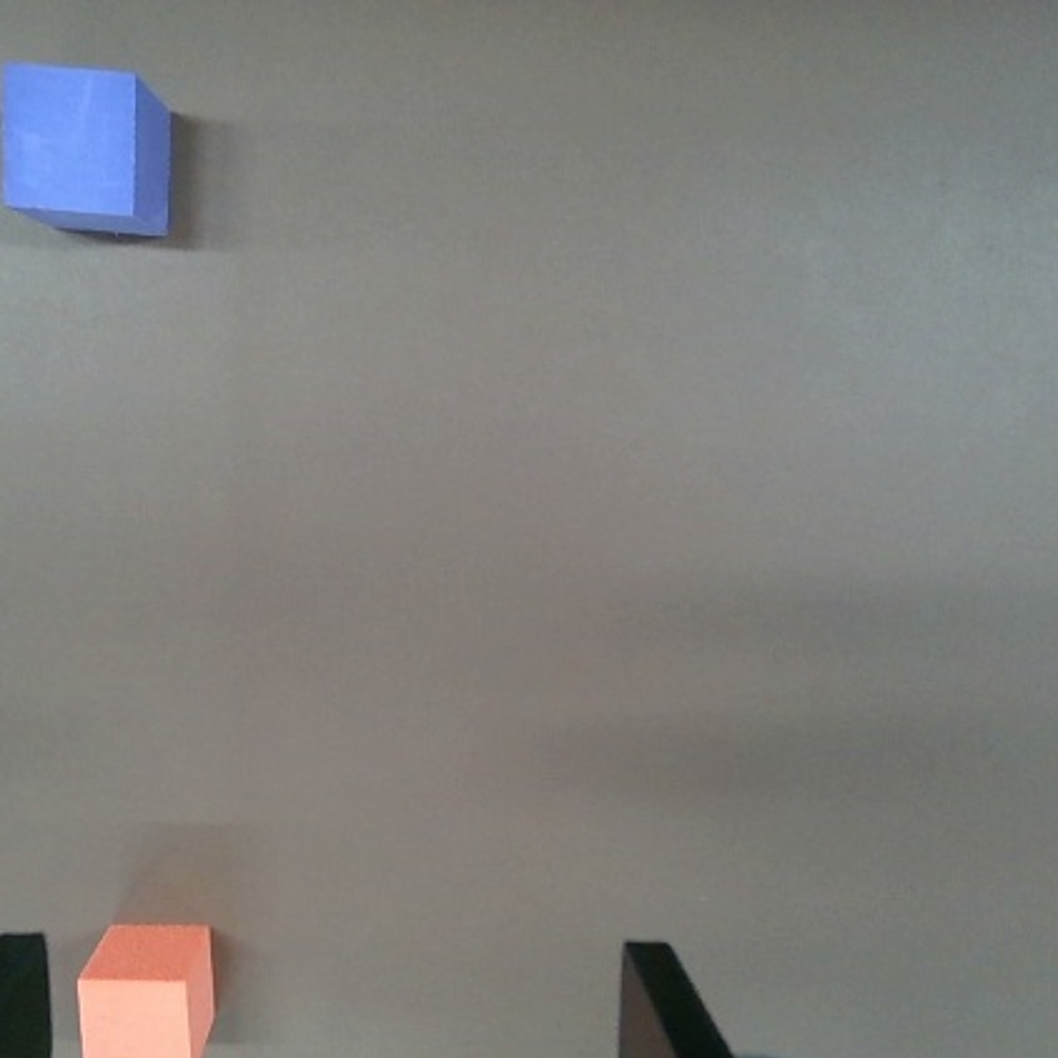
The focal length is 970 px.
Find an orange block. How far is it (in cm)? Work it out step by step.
Pixel: (146, 1004)
Edge pixels: (78, 1002), (214, 1002)
Apparent size = 214 - 78 = 136 px
Physical size ≈ 7.7 cm
Depth = focal length * physical size / apparent size = 970 * 7.7 / 136 = 54.9 cm
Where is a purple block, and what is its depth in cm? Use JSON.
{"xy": [83, 146], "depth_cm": 43.0}
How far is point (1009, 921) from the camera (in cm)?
57.4
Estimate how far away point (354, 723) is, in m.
0.55
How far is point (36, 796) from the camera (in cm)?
56.2
